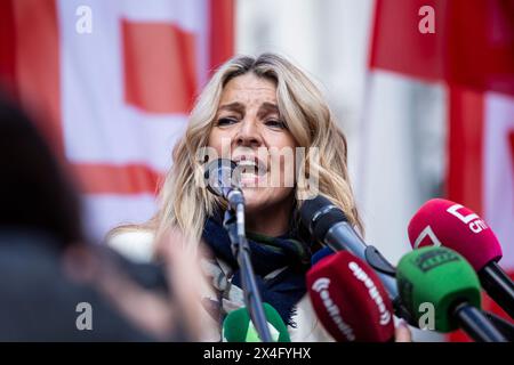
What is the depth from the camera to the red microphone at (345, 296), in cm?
225.8
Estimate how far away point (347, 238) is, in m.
2.334
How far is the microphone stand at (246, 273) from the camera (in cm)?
228.5
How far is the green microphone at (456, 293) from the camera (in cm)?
222.7
